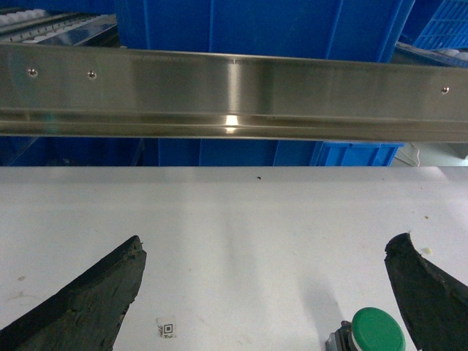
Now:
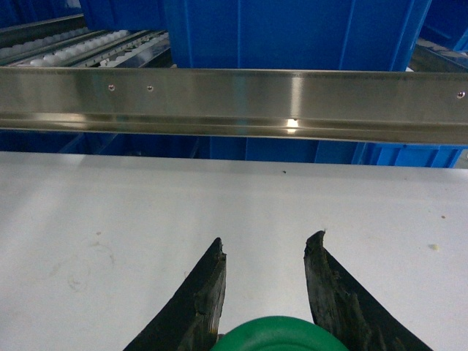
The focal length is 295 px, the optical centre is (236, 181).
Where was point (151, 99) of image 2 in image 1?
[93, 91]
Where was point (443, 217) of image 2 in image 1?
[426, 218]
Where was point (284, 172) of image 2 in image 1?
[259, 178]
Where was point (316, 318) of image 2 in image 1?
on the gripper
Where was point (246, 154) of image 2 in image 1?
[199, 160]
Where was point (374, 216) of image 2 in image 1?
[362, 222]
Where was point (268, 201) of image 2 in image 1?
[247, 214]
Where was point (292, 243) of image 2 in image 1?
[284, 264]
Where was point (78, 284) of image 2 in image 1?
out of view
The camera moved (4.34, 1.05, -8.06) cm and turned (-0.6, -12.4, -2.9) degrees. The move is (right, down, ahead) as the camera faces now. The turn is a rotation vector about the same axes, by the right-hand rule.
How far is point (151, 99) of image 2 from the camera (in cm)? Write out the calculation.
In image 1: (93, 91)
Lens distortion: small
Without the rotation = (93, 91) rotated by (0.6, 12.4, 2.9) degrees = (169, 89)
Parallax in x = 169 - 151 = 18 px
Pixels from centre = 169 - 236 = -67 px
Depth = (focal length · move right - pixels from centre · move ahead) / parallax = (295 · 4.34 - (-67) · (-8.06)) / 18 = (1280.3 - 540.02) / 18 = 740.28 / 18 = 41.1 cm
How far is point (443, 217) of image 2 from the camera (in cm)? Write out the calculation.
In image 1: (426, 218)
Lens distortion: small
Without the rotation = (426, 218) rotated by (0.6, 12.4, 2.9) degrees = (530, 235)
Parallax in x = 530 - 443 = 87 px
Pixels from centre = 530 - 236 = 294 px
Depth = (focal length · move right - pixels from centre · move ahead) / parallax = (295 · 4.34 - 294 · (-8.06)) / 87 = (1280.3 - (-2369.64)) / 87 = 3649.94 / 87 = 42.0 cm
